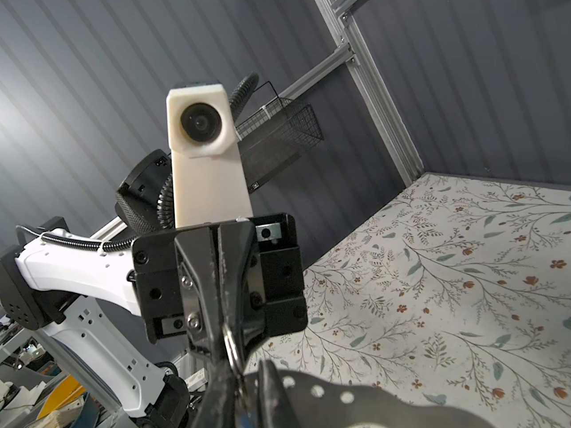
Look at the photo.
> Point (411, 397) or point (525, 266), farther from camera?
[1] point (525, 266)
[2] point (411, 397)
1
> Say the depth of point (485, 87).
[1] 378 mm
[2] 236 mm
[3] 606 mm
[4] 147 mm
3
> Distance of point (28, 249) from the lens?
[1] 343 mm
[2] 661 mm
1
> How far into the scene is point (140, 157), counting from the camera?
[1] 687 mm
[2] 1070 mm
1
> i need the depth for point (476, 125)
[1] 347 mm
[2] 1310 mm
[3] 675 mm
3
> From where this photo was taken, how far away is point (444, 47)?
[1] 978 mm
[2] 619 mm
2
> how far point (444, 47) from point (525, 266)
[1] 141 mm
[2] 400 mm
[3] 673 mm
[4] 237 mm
2
